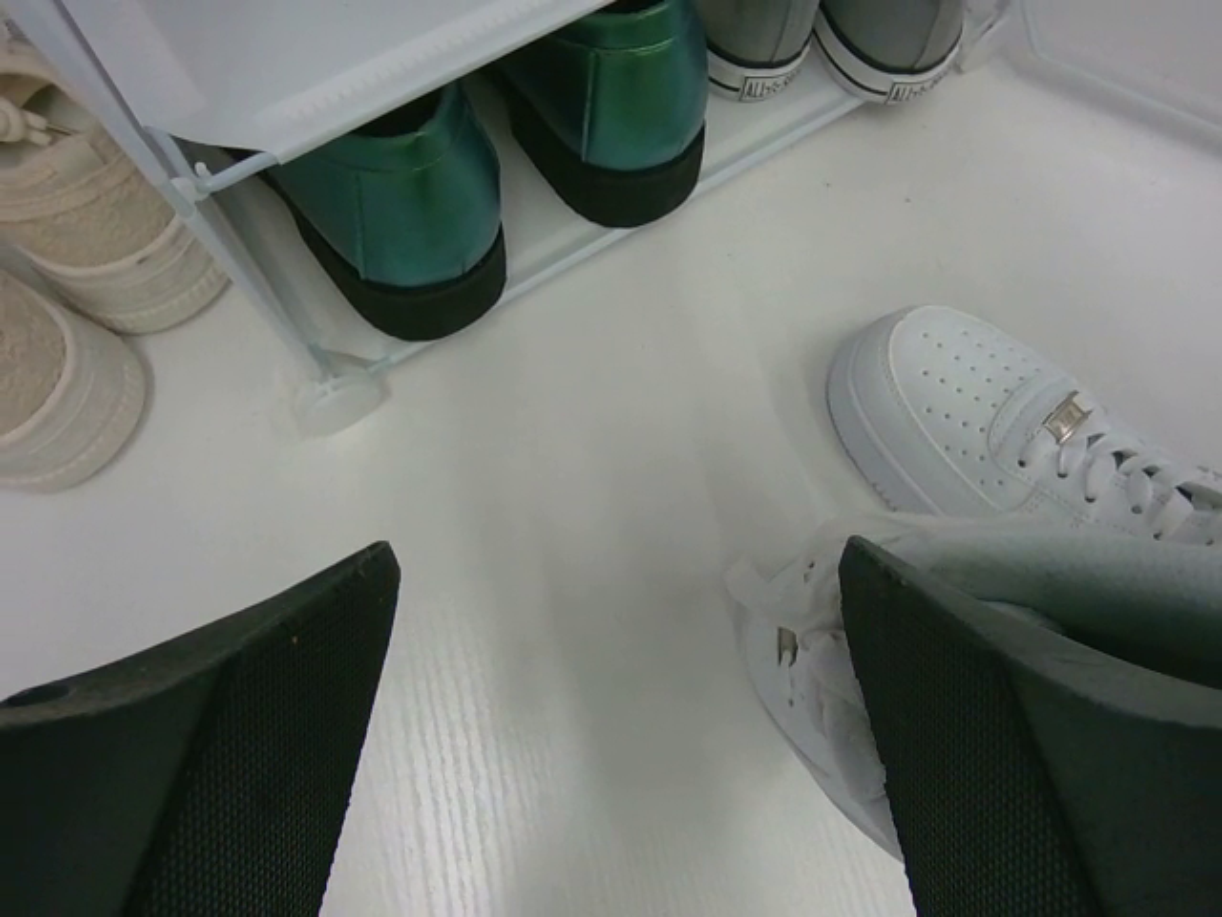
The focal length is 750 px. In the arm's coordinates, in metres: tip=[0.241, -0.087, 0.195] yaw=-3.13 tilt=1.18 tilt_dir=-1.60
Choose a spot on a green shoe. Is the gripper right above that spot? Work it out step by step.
Green shoe: pixel (604, 94)
Spot straight below the gripper: (583, 630)
Gap right in the picture ≈ 0.004 m
Gap up in the picture ≈ 0.204 m
Picture right, in the arm's axes = (cos(yaw), sin(yaw)) = (cos(-3.13), sin(-3.13)) = (-1.000, -0.012)
Picture up, in the arm's axes = (-sin(yaw), cos(yaw)) = (0.012, -1.000)
Move = gap right × picture right + gap up × picture up = 0.004 × (-1.000, -0.012) + 0.204 × (0.012, -1.000) = (-0.002, -0.204) m
Goal = tip + move = (0.241, -0.087) + (-0.002, -0.204) = (0.239, -0.291) m
Distance to move = √((-0.002)² + (-0.204)²) = 0.204 m
Lined up (within 0.02 m)? 0.204 ≥ 0.02, so no
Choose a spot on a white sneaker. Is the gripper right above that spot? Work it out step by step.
White sneaker: pixel (961, 425)
Spot straight below the gripper: (583, 630)
Gap right in the picture ≈ 0.153 m
Gap up in the picture ≈ 0.077 m
Picture right, in the arm's axes = (cos(yaw), sin(yaw)) = (cos(-3.13), sin(-3.13)) = (-1.000, -0.012)
Picture up, in the arm's axes = (-sin(yaw), cos(yaw)) = (0.012, -1.000)
Move = gap right × picture right + gap up × picture up = 0.153 × (-1.000, -0.012) + 0.077 × (0.012, -1.000) = (-0.152, -0.079) m
Goal = tip + move = (0.241, -0.087) + (-0.152, -0.079) = (0.089, -0.166) m
Distance to move = √((-0.152)² + (-0.079)²) = 0.171 m
Lined up (within 0.02 m)? 0.171 ≥ 0.02, so no
